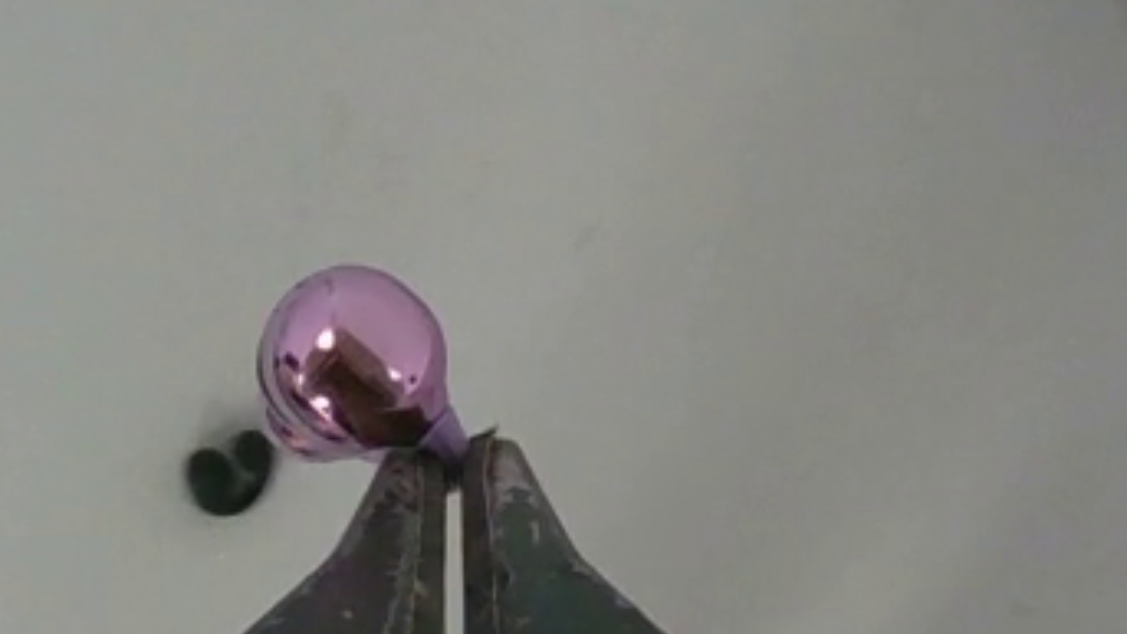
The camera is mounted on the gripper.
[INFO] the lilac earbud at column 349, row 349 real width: 0.019 metres
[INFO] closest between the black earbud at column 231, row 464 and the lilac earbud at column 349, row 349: The lilac earbud
